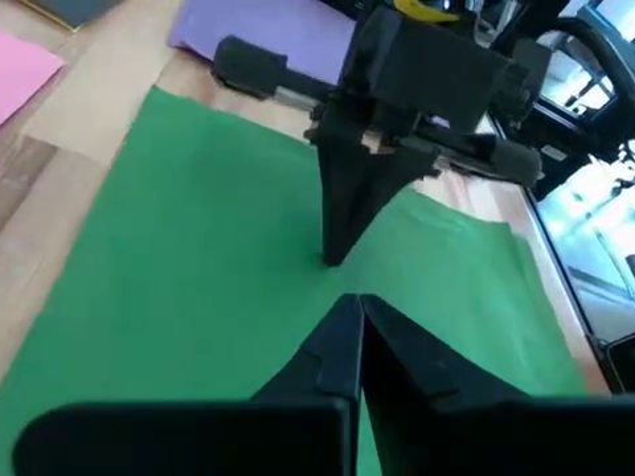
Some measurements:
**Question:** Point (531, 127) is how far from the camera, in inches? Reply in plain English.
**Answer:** From the viewpoint of this photo, point (531, 127) is 23.3 in away.

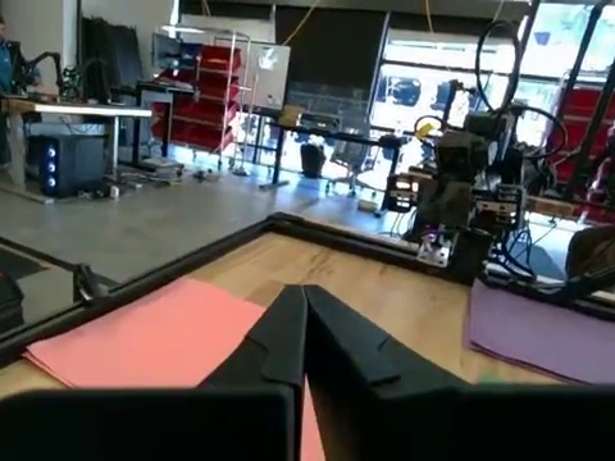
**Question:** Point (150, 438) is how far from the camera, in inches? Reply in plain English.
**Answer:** From the viewpoint of this photo, point (150, 438) is 1.4 in away.

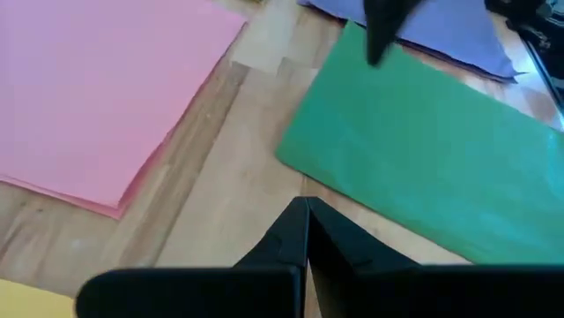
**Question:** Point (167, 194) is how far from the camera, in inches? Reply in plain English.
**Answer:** From the viewpoint of this photo, point (167, 194) is 6.9 in away.

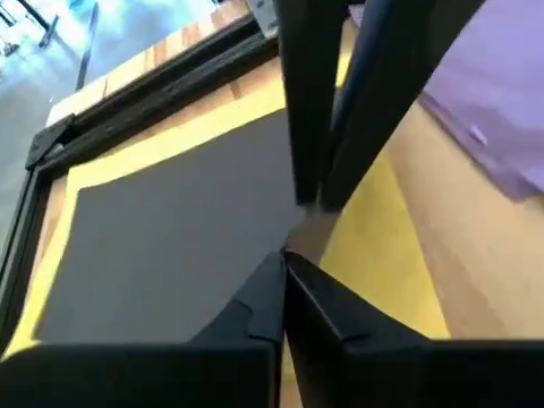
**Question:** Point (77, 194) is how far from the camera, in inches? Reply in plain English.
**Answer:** From the viewpoint of this photo, point (77, 194) is 14.0 in away.

